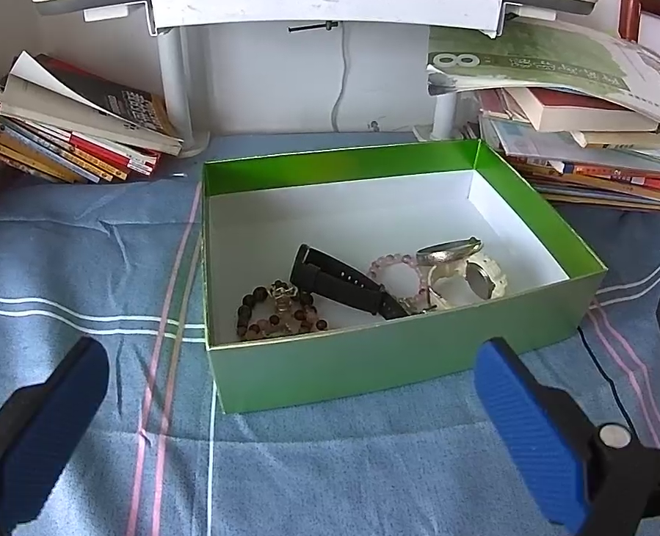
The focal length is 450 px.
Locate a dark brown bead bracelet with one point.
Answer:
(279, 316)

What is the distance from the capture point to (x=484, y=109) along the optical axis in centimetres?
42.2

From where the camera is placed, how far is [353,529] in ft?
0.739

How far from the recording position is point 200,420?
27.3 centimetres

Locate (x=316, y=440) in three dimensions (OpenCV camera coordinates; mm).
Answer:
(-7, 109, 269)

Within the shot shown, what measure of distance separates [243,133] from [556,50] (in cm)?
43.1

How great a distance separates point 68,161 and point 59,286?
0.588 feet

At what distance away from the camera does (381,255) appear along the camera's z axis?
399 millimetres

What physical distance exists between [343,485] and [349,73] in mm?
512

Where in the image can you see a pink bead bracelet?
[396, 272]

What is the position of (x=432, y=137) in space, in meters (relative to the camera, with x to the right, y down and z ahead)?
(0.140, -0.171, 0.576)

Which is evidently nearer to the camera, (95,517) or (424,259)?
(95,517)

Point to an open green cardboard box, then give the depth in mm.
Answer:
(400,363), 277 mm

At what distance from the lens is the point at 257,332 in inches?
12.66

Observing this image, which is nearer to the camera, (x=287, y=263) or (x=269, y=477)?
(x=269, y=477)

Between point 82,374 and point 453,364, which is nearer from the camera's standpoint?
point 82,374

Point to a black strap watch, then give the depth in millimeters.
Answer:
(341, 279), 352 millimeters

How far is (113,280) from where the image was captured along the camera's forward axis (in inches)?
14.28

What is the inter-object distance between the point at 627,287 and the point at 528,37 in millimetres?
272

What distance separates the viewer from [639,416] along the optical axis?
0.266m

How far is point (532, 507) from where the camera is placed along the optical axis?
23.0cm
